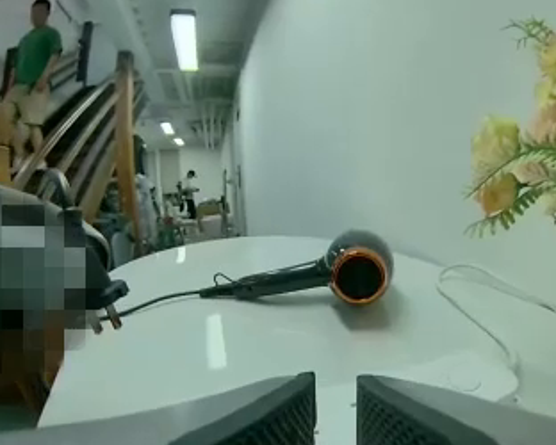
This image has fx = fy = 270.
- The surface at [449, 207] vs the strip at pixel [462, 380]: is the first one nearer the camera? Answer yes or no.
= No
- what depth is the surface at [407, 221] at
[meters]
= 0.541
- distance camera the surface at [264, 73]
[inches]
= 77.6
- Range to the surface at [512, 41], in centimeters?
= 25.8
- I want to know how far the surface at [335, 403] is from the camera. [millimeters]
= 144
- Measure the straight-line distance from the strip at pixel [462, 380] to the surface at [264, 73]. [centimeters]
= 223.4
